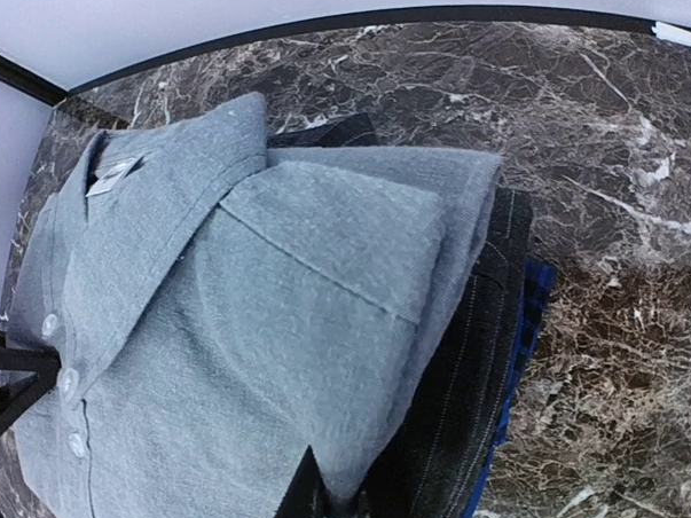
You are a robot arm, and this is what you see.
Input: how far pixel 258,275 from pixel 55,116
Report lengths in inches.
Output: 23.3 inches
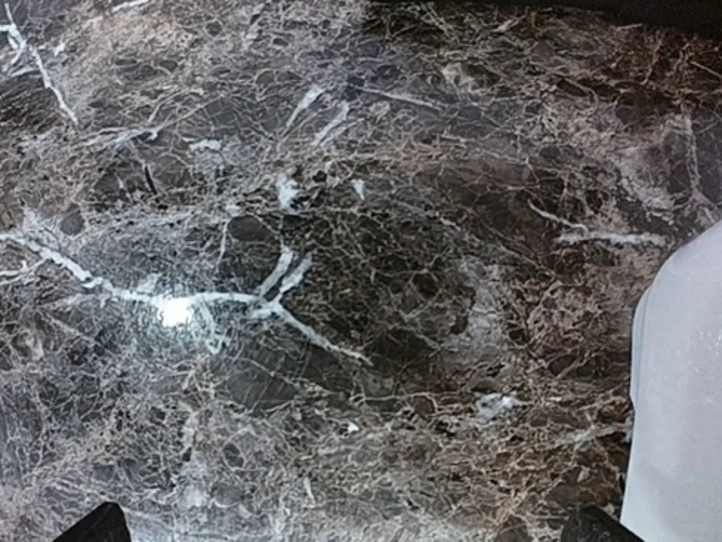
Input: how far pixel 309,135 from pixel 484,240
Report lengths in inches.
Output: 3.4 inches
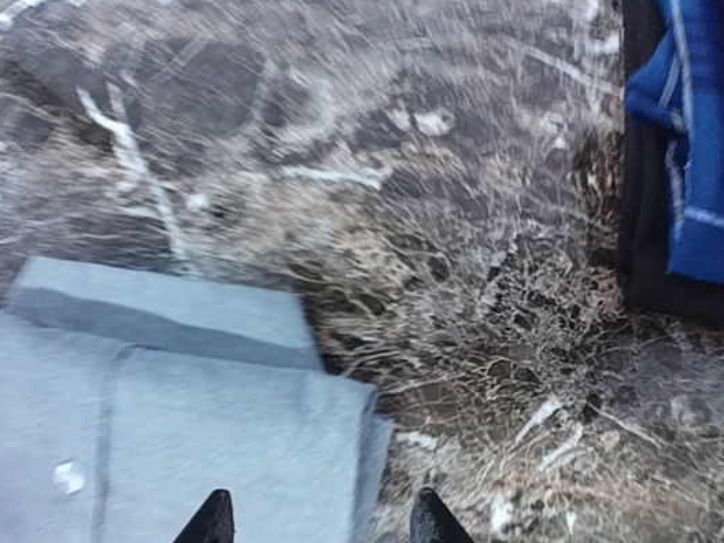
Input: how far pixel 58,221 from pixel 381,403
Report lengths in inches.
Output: 7.1 inches
